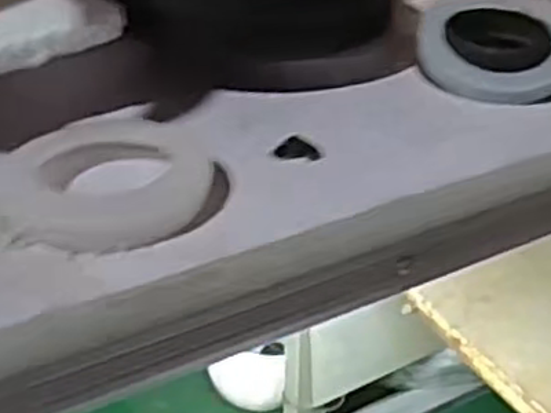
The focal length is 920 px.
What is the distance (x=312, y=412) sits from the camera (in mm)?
1093

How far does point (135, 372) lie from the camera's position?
22.0cm

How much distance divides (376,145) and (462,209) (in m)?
0.04

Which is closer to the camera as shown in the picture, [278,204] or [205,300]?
[205,300]

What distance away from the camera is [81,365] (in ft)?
0.69

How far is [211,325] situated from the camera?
0.23 m

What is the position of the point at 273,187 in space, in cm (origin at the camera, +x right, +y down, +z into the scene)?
(0.0, -0.6, 27.1)

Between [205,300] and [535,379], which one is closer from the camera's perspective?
[205,300]

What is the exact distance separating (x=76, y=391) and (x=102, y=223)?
50mm

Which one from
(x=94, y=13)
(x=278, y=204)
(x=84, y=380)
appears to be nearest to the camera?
(x=84, y=380)

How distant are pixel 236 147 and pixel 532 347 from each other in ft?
1.92

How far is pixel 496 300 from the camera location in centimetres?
86.0

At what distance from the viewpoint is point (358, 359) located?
1077mm

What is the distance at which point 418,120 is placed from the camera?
304mm

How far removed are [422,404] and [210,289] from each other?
1.01m

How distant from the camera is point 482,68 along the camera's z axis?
320 millimetres

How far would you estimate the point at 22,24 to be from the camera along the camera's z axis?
29.2 cm

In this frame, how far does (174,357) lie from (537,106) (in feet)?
0.53

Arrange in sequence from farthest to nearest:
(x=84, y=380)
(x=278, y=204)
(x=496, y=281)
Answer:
(x=496, y=281) > (x=278, y=204) > (x=84, y=380)

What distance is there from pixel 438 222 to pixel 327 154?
0.05 metres

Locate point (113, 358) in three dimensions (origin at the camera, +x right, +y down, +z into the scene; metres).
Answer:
(-0.037, 0.034, 0.216)

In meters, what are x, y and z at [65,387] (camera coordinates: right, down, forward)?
(-0.046, 0.039, 0.209)

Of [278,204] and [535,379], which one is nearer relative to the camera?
[278,204]
